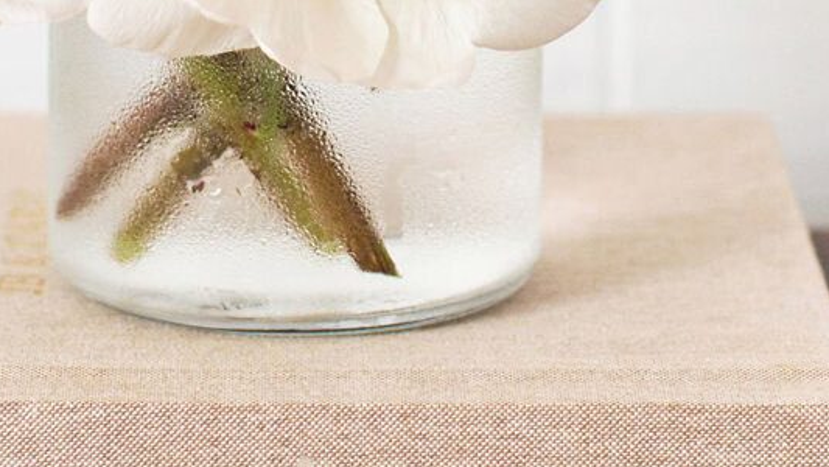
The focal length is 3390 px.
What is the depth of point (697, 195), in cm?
73.1
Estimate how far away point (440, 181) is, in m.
0.642
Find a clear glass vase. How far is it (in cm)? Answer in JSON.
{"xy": [288, 187], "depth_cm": 63.7}
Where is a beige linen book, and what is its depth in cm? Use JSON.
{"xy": [122, 402], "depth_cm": 60.8}
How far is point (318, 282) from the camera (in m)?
0.639
